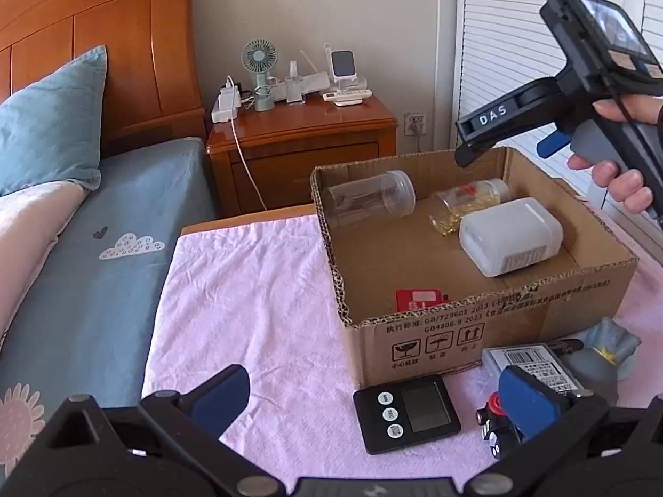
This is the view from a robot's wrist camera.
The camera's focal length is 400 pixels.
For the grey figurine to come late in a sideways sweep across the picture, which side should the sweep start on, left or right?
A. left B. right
A
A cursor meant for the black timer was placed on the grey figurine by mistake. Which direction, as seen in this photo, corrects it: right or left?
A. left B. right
A
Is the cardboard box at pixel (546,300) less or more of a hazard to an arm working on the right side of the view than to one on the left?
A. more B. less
A
